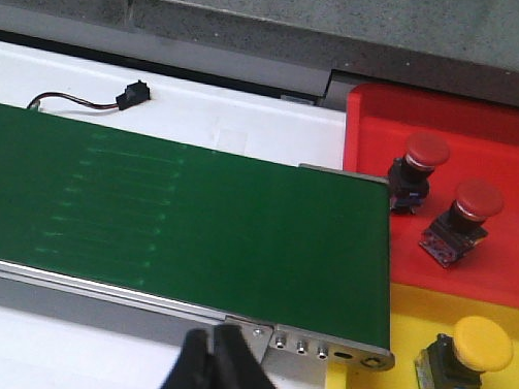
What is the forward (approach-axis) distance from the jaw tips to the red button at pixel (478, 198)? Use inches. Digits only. 11.5
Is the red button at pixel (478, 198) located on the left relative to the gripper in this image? nope
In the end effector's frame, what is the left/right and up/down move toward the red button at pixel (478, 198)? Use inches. 8.2 to the right; 1.9 down
